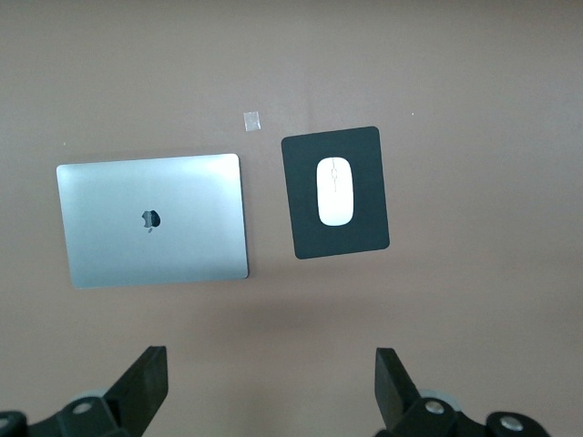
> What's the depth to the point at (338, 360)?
63.2 centimeters
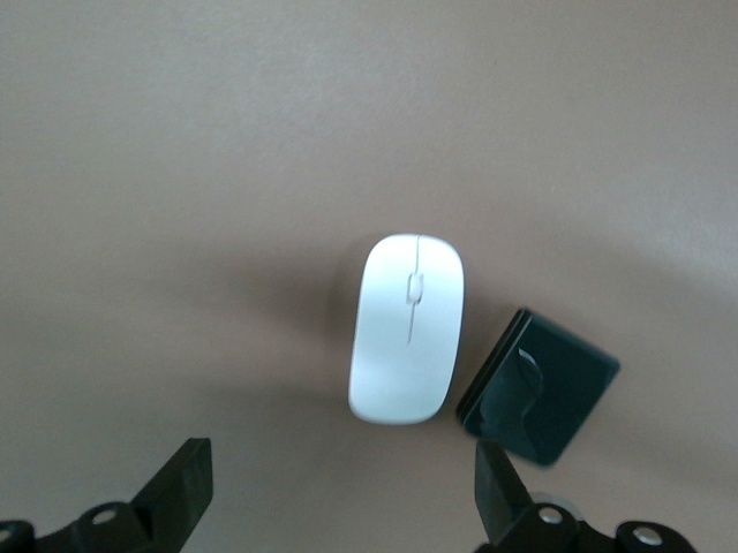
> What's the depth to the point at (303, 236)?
25.4 centimeters
